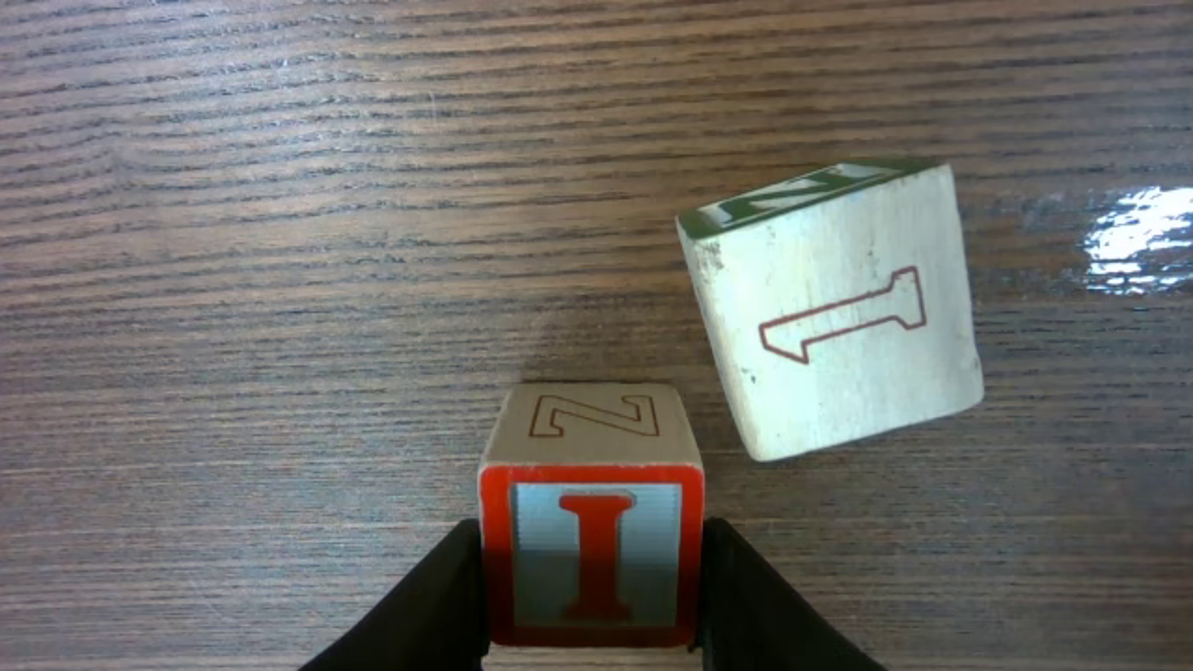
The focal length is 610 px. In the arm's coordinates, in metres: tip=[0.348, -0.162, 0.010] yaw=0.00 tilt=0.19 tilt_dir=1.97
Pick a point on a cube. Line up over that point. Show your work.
Cube: at (826, 254)
Spot straight below the gripper: (593, 551)
Offset right in the picture ≈ 0.027 m
Offset up in the picture ≈ 0.050 m
Picture right, in the arm's axes = (cos(yaw), sin(yaw)) = (cos(0.00), sin(0.00)) = (1.000, 0.000)
Picture up, in the arm's axes = (-sin(yaw), cos(yaw)) = (0.000, 1.000)
Move = offset right * picture right + offset up * picture up = 0.027 * (1.000, 0.000) + 0.050 * (0.000, 1.000) = (0.027, 0.050) m
Goal = tip + move = (0.348, -0.162) + (0.027, 0.050) = (0.375, -0.112) m
Length of the move = sqrt(0.027^2 + 0.050^2) = 0.057 m
Lined up already (within 0.02 m)? 0.057 >= 0.02, so no
